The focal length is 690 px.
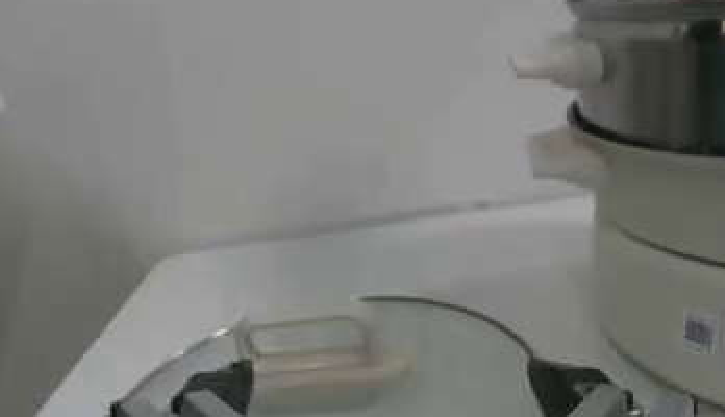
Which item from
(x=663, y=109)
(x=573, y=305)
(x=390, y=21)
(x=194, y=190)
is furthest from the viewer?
(x=194, y=190)

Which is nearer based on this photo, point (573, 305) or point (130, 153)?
point (573, 305)

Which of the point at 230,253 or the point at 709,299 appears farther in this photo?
the point at 230,253

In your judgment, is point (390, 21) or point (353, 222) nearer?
point (390, 21)

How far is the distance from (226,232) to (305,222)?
90 mm

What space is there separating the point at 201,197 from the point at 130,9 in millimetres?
207

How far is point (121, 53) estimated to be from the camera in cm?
70.8

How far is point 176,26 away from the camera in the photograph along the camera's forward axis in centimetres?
69.8

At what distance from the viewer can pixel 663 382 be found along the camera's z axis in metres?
0.40

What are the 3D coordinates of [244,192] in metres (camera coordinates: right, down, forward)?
(-0.129, -0.017, 0.751)

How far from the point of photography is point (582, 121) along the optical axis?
1.350 ft

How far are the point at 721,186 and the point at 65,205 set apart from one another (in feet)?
2.18

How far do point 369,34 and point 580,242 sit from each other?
0.954 ft

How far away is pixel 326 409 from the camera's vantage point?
0.43m

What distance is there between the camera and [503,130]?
0.72 meters

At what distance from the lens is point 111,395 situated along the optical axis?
0.49 meters

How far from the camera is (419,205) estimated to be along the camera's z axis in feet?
2.46

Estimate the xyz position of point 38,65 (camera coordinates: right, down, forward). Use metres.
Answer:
(-0.341, -0.150, 0.714)

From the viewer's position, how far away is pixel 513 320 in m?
0.51

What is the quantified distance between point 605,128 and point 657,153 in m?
0.05

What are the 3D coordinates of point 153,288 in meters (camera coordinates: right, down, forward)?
(-0.208, 0.079, 0.677)

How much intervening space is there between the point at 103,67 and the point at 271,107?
0.18m

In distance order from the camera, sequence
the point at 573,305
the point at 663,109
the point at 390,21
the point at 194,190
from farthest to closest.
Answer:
the point at 194,190
the point at 390,21
the point at 573,305
the point at 663,109
